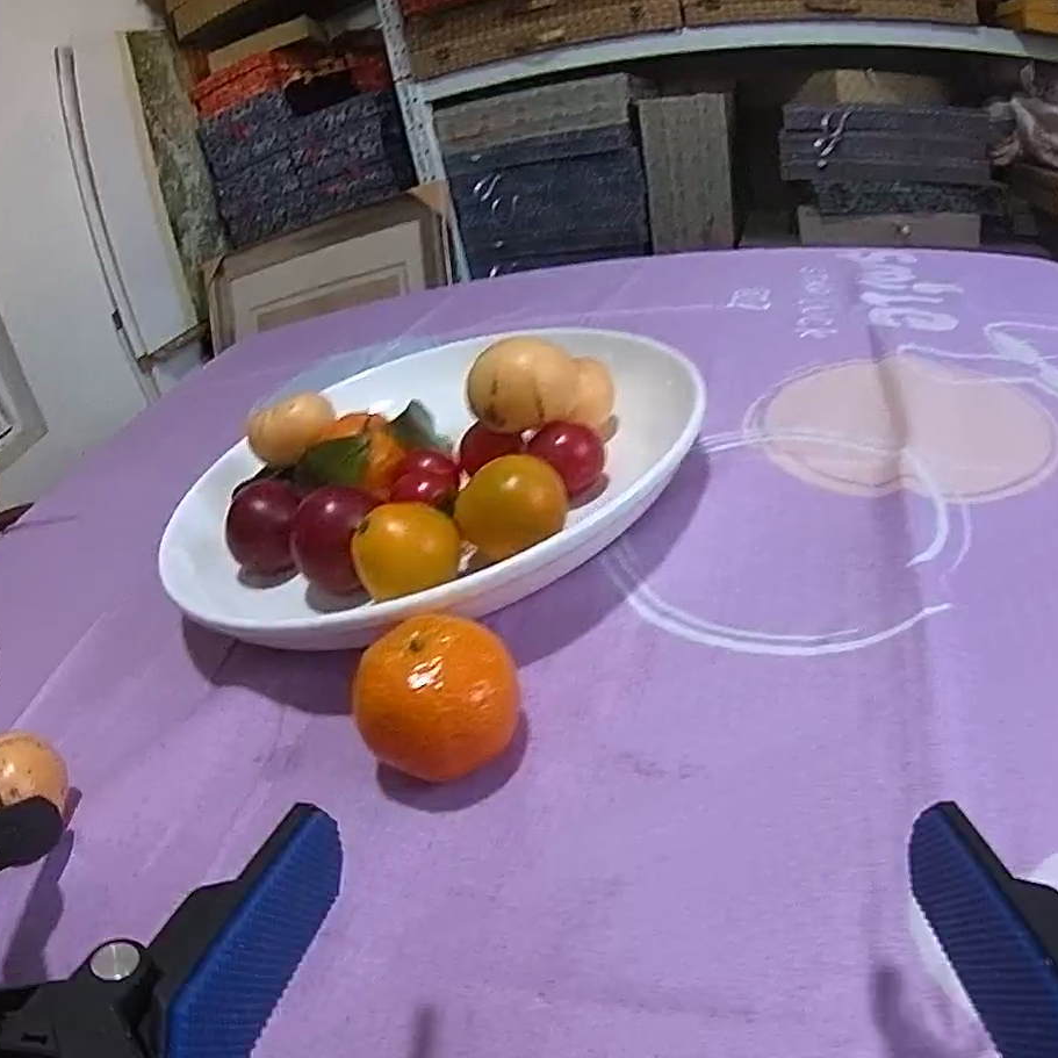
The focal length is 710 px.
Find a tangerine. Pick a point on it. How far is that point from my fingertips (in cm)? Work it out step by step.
Where the fingertips would meet: at (630, 812), depth ≈ 12.9 cm
Tangerine: at (434, 696), depth ≈ 18.0 cm
Ahead = object depth - fingertip depth = 18.0 - 12.9 = 5.1 cm
Right of the fingertips ≈ -5.0 cm
Down from the fingertips ≈ -1.6 cm
Total distance = sqrt(ahead^2 + right^2 + down^2) = sqrt(5.1^2 + (-5.0)^2 + (-1.6)^2) = 7.3 cm
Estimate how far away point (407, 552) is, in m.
0.23
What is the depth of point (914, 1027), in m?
0.13
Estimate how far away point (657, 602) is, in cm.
24.8
